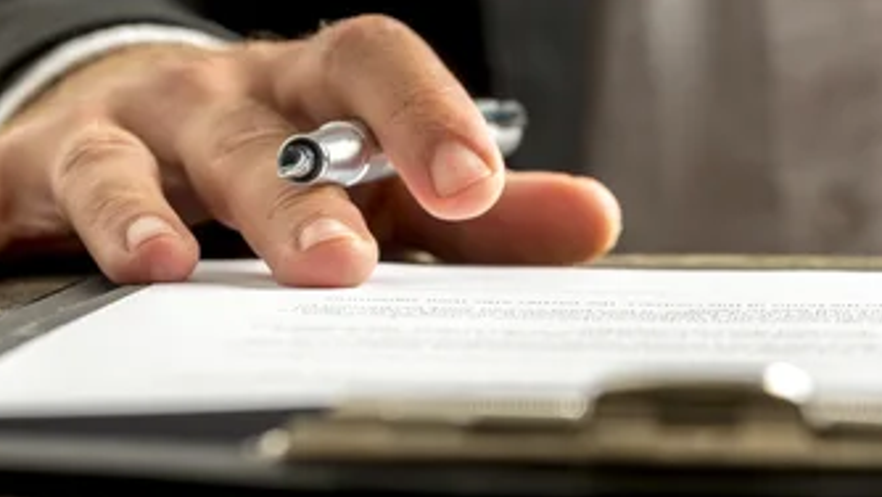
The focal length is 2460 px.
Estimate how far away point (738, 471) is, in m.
0.295
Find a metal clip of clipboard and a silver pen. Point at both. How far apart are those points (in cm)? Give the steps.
Metal clip of clipboard: pixel (711, 429), depth ≈ 30.0 cm
Silver pen: pixel (368, 157), depth ≈ 46.8 cm
Gap across the image ≈ 8.1 cm
Depth gap = 46.8 − 30.0 = 16.8 cm
Straight-line distance = √(gap across the image² + depth gap²) = √(8.1² + 16.8²) = 18.7 cm
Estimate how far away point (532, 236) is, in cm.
50.0
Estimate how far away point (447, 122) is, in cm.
45.3
